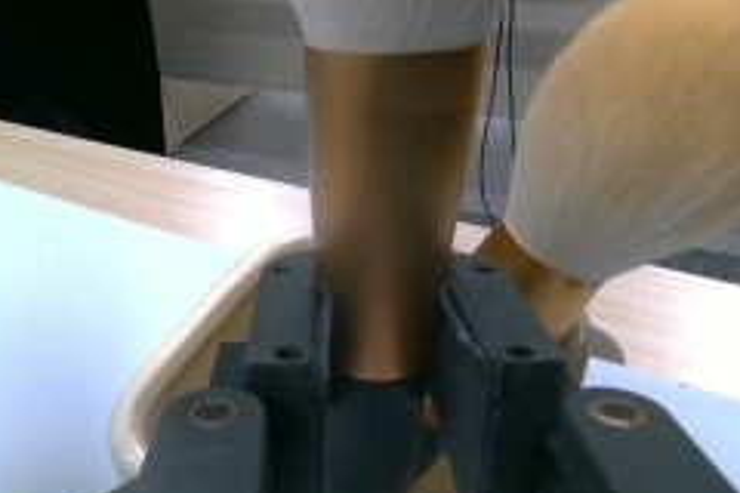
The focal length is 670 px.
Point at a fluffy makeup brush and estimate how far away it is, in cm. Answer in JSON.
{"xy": [664, 118], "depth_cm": 10.0}
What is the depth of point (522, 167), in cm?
12.0
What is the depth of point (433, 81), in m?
0.07
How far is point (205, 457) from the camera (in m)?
0.06
